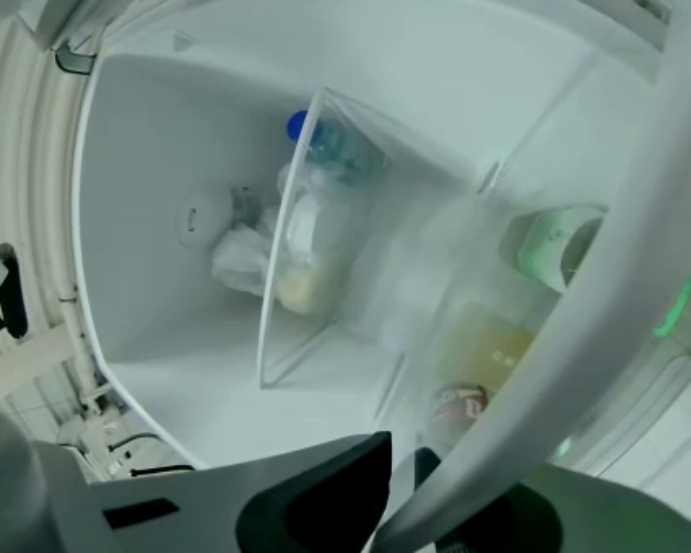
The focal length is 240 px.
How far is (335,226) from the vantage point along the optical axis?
1.348 feet

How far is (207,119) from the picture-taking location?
33.3 cm

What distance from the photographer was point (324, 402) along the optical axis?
15.02 inches

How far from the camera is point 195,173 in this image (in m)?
0.363

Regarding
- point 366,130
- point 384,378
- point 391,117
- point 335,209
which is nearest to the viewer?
point 391,117

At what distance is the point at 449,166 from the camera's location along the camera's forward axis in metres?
0.353

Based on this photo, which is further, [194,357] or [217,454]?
[194,357]

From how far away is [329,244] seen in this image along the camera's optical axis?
0.415 metres

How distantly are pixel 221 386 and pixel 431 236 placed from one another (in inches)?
18.36

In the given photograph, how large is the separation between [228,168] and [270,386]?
0.369 m

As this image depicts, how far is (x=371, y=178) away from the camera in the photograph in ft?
1.496

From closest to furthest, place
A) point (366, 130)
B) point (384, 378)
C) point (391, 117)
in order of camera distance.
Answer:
point (391, 117)
point (366, 130)
point (384, 378)

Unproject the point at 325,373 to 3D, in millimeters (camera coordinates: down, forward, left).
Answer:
(179, 446, 41)

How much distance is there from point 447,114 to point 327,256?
0.288 m

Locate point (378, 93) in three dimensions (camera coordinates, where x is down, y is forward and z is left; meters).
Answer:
(-0.164, 0.198, -0.021)

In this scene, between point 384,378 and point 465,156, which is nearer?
point 465,156

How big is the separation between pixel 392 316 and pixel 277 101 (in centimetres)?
46.0

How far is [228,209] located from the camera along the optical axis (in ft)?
1.430

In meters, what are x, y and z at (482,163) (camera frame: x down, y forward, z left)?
(-0.143, 0.259, -0.157)

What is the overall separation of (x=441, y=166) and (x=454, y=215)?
0.387ft

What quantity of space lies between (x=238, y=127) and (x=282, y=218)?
24.6 cm

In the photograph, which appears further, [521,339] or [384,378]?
[384,378]

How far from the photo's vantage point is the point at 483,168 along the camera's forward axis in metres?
0.273
